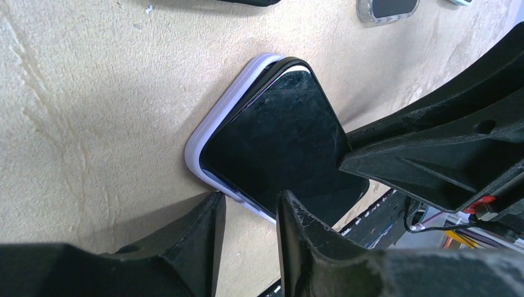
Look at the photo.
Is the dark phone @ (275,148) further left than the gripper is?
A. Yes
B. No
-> B
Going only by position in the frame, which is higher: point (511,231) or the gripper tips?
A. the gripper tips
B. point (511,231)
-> A
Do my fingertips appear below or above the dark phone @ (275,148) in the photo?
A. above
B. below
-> B
